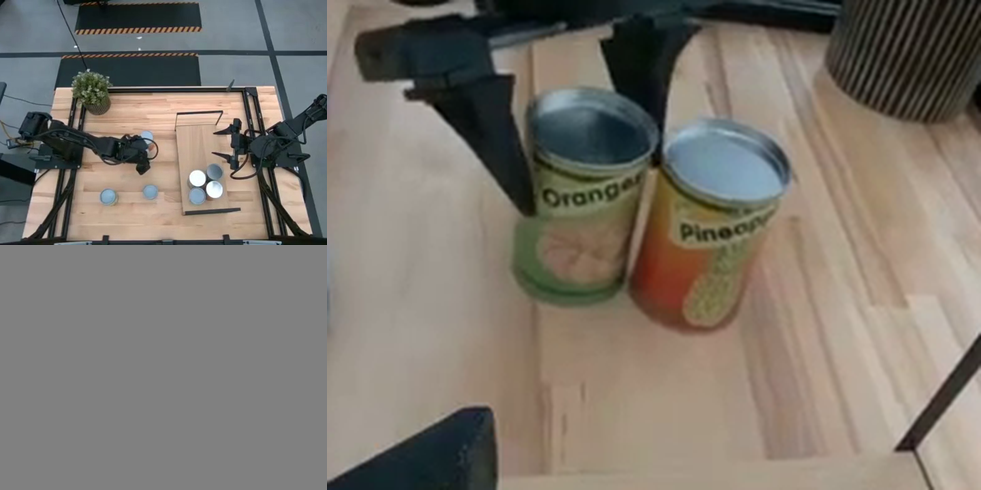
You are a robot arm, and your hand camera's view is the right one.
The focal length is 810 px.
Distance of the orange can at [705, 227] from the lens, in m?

Roughly 0.41m.

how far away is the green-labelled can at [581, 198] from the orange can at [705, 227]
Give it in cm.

About 6cm.

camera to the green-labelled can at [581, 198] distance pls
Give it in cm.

The depth is 41cm.

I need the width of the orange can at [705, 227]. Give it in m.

The orange can at [705, 227]: about 0.06m.

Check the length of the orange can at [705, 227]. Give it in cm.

Around 12cm, longest side.

